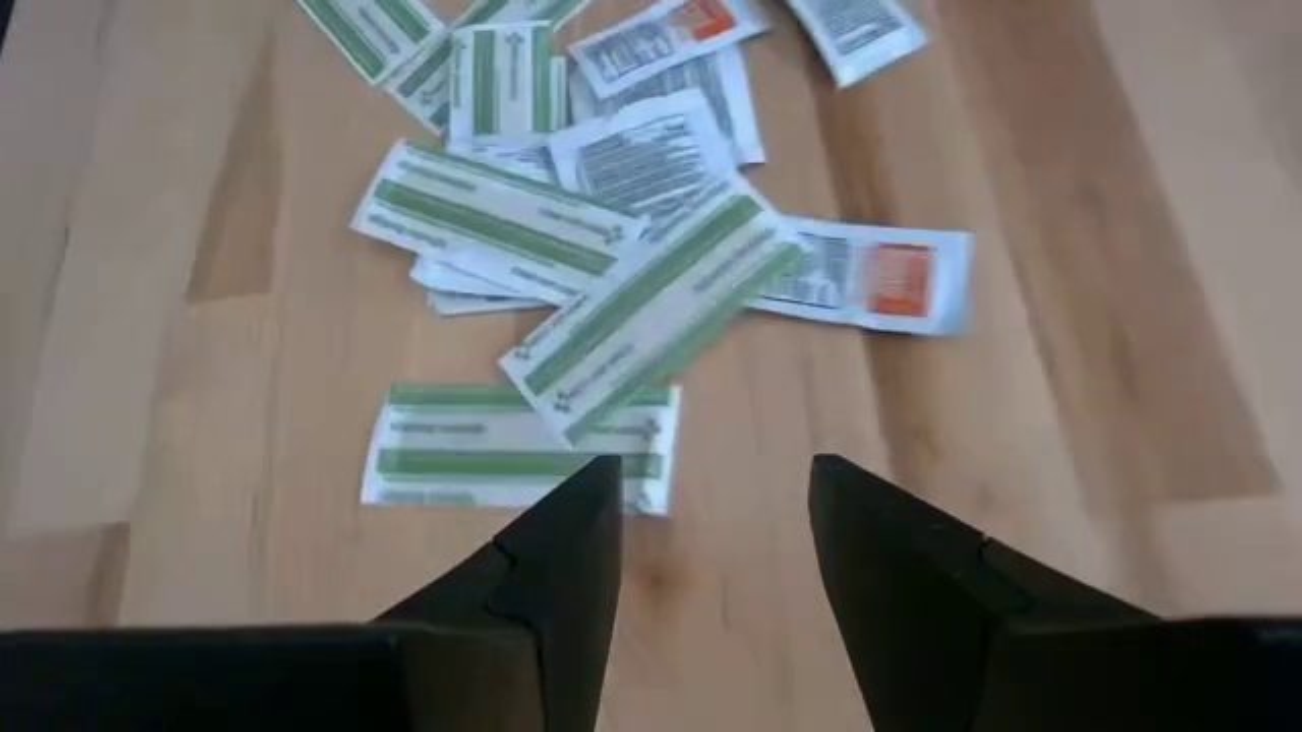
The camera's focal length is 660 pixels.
Measure the width of the green-and-white strip packet at (631, 332) from the image. I need it in cm.

3.5 cm

How long is the green-and-white strip packet at (631, 332), measured along its longest visible side, in cm?

8.8 cm

